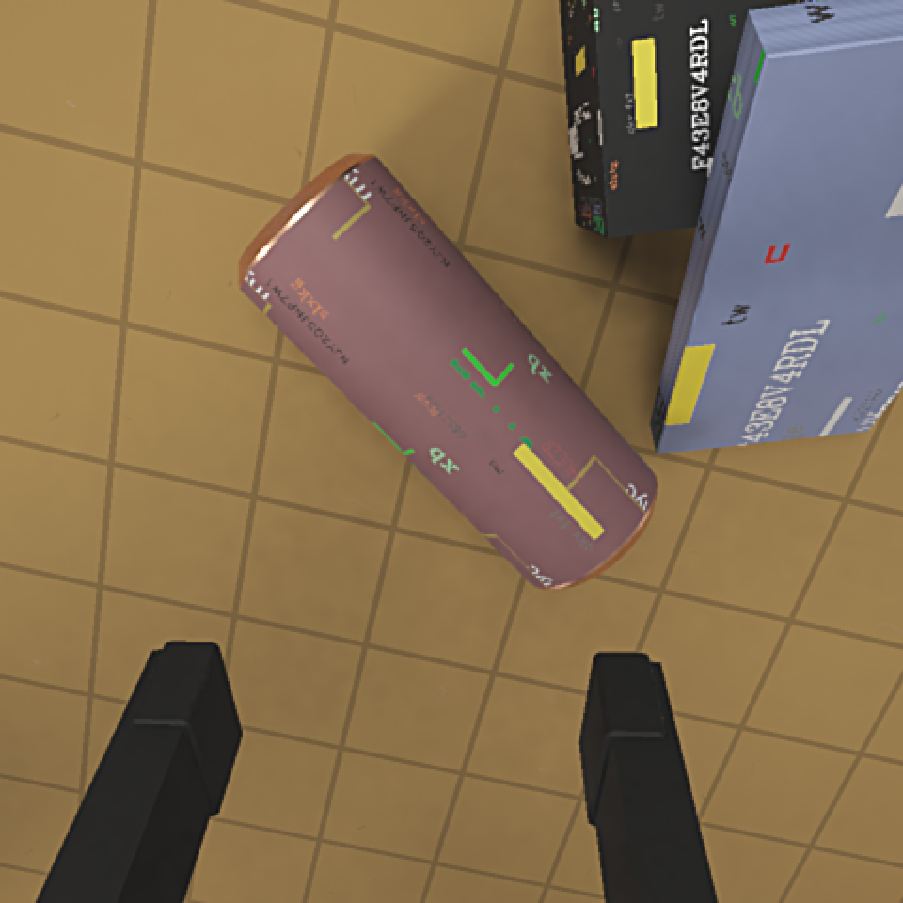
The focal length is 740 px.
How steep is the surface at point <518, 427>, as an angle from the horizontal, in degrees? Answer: 20°
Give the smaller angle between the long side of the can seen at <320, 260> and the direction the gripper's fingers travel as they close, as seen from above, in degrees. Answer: 47°
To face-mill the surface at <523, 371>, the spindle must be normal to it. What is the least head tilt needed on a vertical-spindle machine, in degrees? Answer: 48°
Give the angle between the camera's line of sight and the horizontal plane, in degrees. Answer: 70°
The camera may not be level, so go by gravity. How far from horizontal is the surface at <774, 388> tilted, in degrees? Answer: 43°
